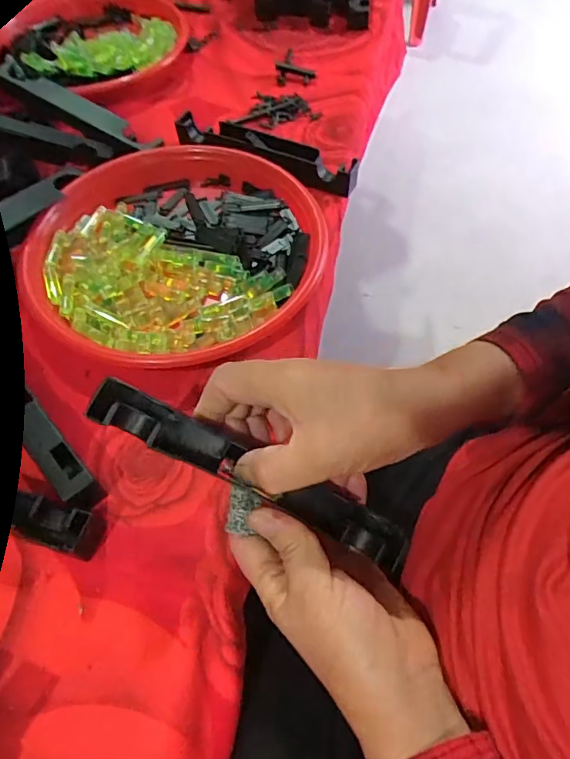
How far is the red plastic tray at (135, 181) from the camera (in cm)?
44.5
